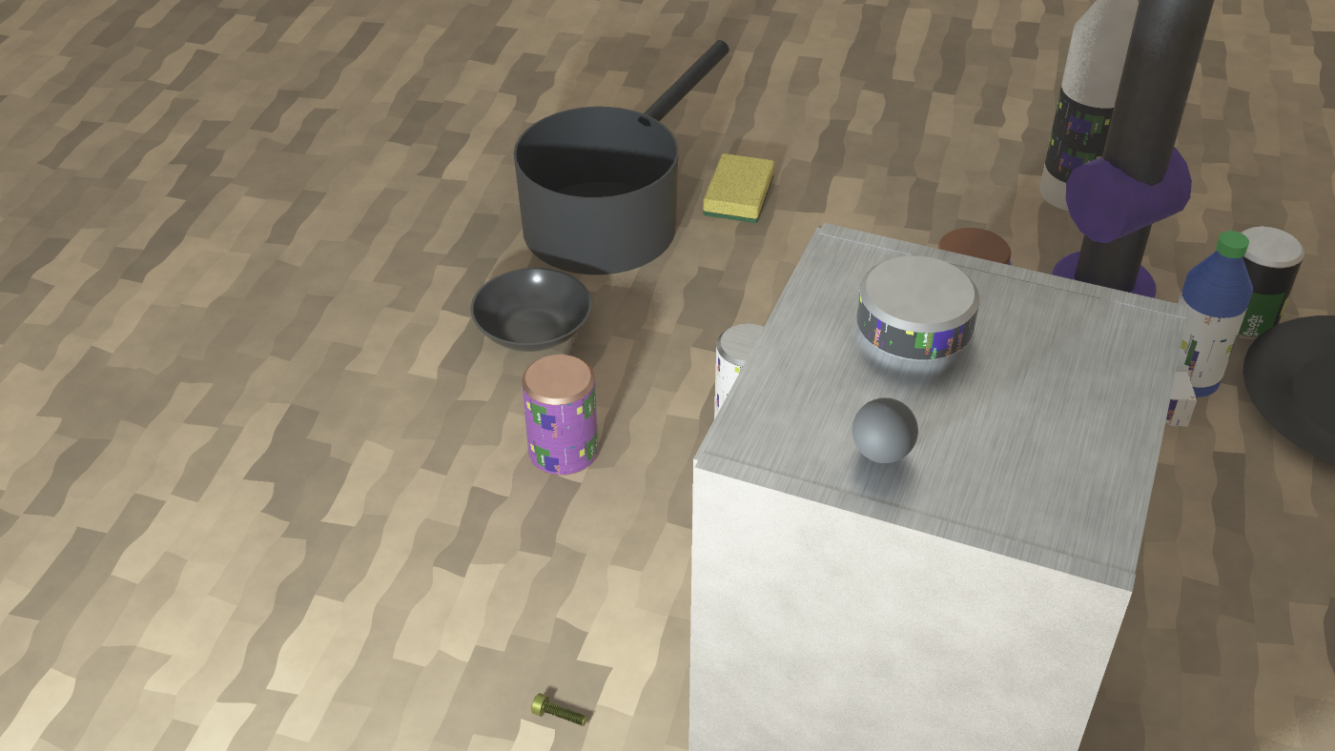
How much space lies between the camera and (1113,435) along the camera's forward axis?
0.963 meters

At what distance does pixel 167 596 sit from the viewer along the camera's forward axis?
137.9 centimetres

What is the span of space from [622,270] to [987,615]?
35.61 inches

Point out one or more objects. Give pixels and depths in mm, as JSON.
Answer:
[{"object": "sponge", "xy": [738, 188], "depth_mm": 1832}, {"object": "can", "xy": [917, 308], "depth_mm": 1007}]

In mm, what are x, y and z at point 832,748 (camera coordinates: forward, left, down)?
(1088, -126, 284)

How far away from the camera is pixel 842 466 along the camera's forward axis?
0.942 m

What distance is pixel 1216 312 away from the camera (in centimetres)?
150.0

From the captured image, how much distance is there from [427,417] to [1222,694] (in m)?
0.843

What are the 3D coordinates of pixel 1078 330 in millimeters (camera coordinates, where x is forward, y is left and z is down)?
(1043, -300, -33)

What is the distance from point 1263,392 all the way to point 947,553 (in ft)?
2.706

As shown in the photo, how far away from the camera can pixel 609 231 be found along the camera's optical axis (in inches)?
66.83

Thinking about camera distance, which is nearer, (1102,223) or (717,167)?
(1102,223)

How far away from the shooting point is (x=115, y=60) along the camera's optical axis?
83.37 inches

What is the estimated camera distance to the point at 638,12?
87.45 inches

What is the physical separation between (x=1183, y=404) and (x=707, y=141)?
74.5 centimetres

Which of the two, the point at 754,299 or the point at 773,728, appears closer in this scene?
the point at 773,728

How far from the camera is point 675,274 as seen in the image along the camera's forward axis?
1743 millimetres
